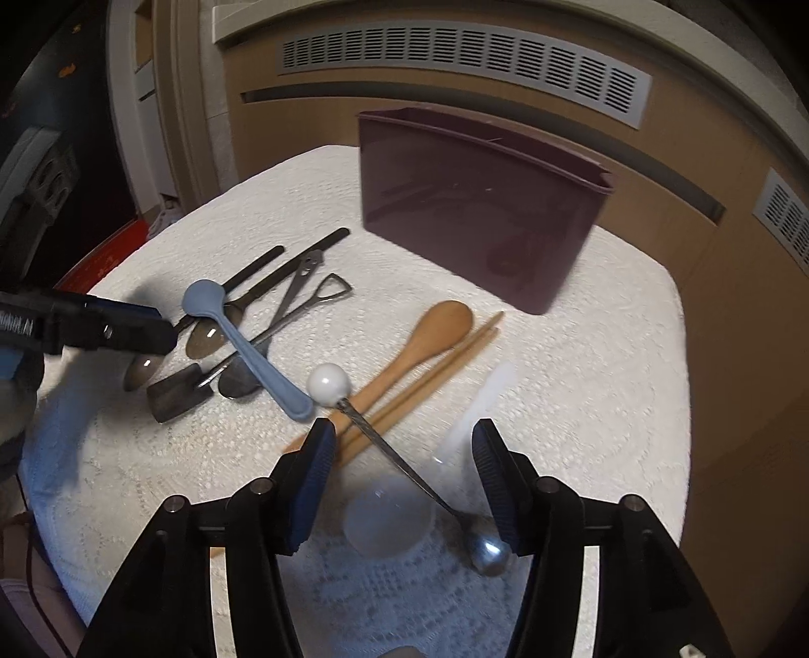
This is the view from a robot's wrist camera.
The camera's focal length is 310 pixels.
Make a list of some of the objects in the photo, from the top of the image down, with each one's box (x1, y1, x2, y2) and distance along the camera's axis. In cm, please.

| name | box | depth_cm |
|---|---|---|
| purple plastic container | [358, 108, 613, 314] | 16.8 |
| metal spoon | [123, 245, 285, 392] | 15.6 |
| metal spoon | [218, 250, 323, 399] | 15.6 |
| shovel-shaped metal spoon | [147, 273, 353, 423] | 14.5 |
| shovel-shaped metal spoon | [183, 279, 314, 422] | 17.7 |
| wooden spoon | [285, 300, 473, 452] | 18.8 |
| wooden chopstick | [335, 323, 499, 466] | 14.1 |
| metal spoon | [307, 363, 513, 577] | 14.6 |

